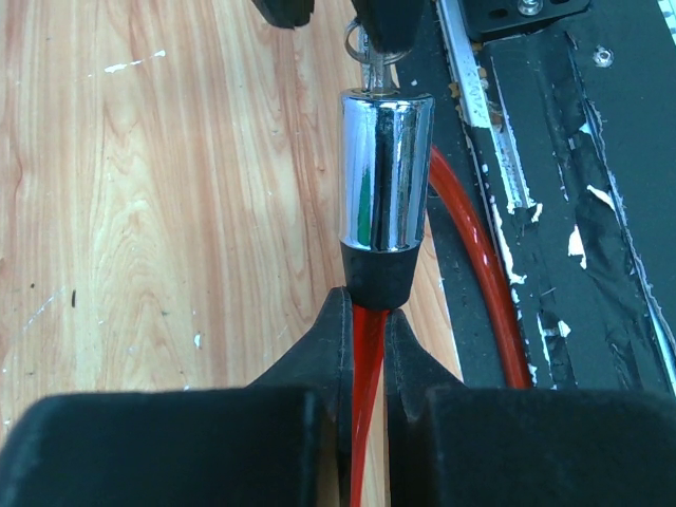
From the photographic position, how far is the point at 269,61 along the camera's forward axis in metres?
0.286

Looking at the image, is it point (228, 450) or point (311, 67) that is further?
point (311, 67)

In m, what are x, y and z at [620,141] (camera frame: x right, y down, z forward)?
(0.147, -0.059, 0.224)

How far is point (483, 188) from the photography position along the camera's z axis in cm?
24.3

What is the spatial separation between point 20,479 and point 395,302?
0.104 metres

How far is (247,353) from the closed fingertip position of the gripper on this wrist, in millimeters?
121

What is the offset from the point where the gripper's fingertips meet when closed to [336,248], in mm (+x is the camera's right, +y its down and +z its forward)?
(-13, -23, 101)

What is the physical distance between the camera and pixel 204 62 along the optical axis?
29.7cm

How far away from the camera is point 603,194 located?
222 millimetres

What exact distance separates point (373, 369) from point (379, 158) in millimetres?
60

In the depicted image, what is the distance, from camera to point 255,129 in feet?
0.912

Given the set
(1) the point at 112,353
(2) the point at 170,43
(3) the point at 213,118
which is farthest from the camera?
(2) the point at 170,43

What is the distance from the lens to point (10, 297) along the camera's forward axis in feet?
0.949

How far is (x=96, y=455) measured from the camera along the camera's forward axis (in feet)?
0.111

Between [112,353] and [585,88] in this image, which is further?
[112,353]

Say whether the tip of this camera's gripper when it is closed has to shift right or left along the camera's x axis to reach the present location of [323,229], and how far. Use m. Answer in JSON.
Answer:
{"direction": "left", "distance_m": 0.020}

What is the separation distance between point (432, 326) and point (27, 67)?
322 millimetres

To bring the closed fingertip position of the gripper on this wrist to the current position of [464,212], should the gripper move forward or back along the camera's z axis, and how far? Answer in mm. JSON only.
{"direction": "forward", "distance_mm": 89}

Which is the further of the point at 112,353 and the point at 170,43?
the point at 170,43

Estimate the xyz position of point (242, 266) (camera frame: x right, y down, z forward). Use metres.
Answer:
(-0.052, 0.007, 0.260)

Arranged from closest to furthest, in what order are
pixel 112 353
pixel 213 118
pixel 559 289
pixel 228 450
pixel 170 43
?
pixel 228 450 → pixel 559 289 → pixel 112 353 → pixel 213 118 → pixel 170 43

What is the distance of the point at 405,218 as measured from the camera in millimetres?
118

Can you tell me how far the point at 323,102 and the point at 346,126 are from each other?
0.169 metres

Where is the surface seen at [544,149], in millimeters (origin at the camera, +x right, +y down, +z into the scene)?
(111, -56, 236)

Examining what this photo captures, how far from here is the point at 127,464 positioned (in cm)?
3.3

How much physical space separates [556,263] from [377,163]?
0.152 metres

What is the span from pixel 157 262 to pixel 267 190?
0.249ft
